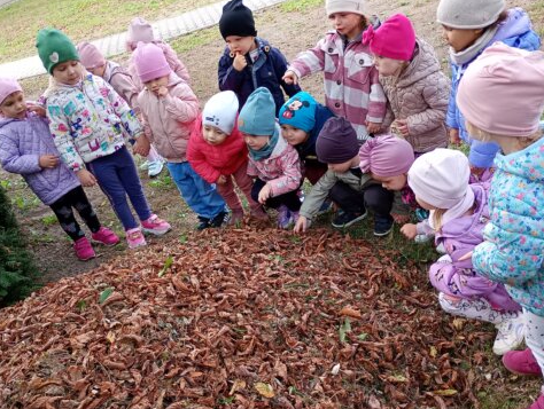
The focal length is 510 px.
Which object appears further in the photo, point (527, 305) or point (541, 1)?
point (541, 1)

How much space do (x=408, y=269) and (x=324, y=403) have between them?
4.86 ft

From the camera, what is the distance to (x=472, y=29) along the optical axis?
3226mm

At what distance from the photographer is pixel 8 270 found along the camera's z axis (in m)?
4.28

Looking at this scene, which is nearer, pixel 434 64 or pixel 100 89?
pixel 434 64

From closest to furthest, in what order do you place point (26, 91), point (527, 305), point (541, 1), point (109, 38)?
point (527, 305) < point (541, 1) < point (26, 91) < point (109, 38)

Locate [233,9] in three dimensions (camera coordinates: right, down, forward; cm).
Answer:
(-32, -165, 440)

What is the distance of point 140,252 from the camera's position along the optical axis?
459 centimetres

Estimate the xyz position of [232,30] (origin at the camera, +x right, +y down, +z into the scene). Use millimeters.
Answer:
(-337, -1486, 4427)

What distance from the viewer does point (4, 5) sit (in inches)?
1032

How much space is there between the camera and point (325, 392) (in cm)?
285

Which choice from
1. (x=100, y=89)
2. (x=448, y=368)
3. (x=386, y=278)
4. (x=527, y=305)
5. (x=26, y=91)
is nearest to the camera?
(x=527, y=305)

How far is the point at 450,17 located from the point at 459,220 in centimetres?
128

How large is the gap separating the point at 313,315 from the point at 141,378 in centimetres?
117

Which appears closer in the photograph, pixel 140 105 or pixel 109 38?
pixel 140 105

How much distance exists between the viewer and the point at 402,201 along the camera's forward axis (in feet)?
14.0

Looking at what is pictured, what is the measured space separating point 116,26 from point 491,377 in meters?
14.4

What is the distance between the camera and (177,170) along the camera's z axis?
5.00 meters

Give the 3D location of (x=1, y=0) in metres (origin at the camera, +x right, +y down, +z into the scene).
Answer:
(-13.45, -10.16, 26.11)

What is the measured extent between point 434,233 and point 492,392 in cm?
124

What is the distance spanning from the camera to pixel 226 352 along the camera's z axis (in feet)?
9.74

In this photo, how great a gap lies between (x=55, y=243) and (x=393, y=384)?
4.15m

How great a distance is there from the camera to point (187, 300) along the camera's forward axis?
3372 millimetres
